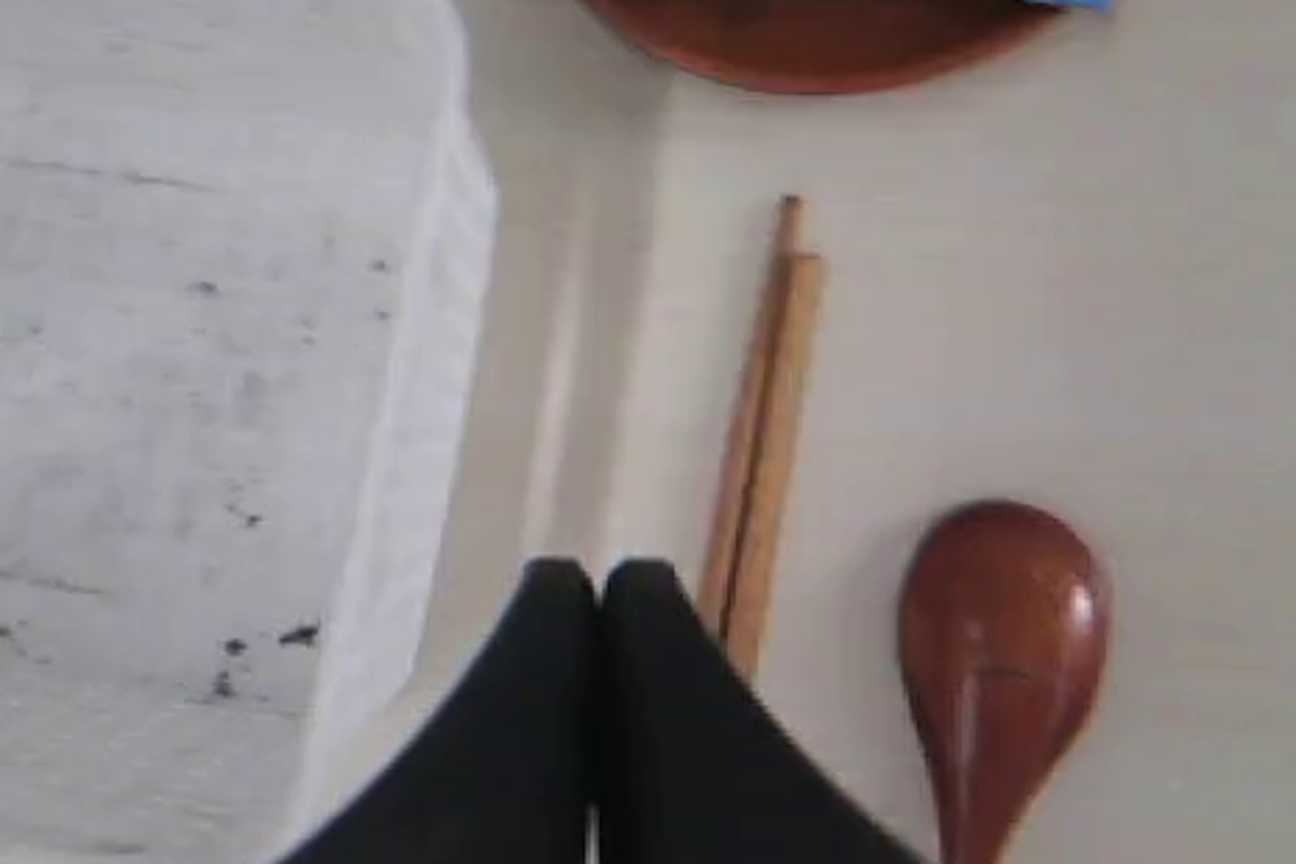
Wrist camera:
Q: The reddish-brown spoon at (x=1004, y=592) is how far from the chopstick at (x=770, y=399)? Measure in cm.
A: Around 5.8 cm, point to point.
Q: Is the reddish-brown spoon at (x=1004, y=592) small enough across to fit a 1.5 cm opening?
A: no
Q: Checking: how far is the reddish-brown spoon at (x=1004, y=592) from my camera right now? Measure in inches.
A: Looks like 10.4 in.
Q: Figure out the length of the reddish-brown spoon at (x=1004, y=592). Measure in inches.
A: Somewhere around 2.6 in.
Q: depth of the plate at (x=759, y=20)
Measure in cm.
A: Depth: 28.9 cm.
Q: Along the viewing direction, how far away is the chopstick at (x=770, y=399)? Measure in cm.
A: It's 28.5 cm away.
